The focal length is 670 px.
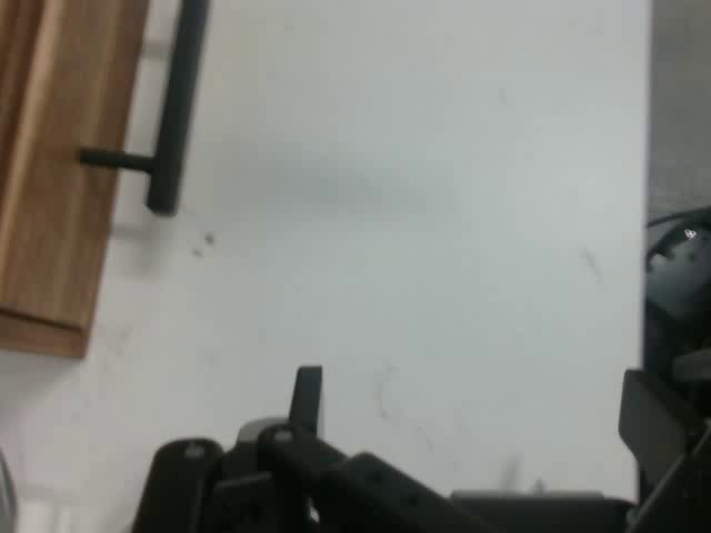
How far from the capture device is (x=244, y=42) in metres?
0.46

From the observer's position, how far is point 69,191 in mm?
361

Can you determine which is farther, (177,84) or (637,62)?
(637,62)

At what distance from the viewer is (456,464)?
40.8cm

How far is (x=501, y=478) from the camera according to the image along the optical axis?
0.41 meters

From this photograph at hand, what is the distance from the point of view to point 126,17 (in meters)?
0.41

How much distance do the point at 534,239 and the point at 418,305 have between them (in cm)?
8.6

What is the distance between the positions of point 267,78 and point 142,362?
0.20 metres

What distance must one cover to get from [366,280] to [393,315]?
2.9 centimetres

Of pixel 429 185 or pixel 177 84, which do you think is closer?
pixel 177 84

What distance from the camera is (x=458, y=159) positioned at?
17.32 inches

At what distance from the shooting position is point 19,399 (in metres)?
0.42

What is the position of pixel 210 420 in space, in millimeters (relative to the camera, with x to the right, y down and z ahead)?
(-90, 96, 417)

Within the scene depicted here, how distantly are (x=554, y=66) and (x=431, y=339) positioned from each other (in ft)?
0.65

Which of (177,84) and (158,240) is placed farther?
(158,240)

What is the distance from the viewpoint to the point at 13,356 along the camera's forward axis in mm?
426

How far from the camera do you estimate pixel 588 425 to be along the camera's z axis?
411mm

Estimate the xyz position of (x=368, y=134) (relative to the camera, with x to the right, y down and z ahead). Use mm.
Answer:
(8, -87, 445)

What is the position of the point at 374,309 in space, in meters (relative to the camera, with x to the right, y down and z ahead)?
(0.012, 0.028, 0.426)

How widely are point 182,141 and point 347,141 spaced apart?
0.389ft

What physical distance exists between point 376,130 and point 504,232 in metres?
0.11
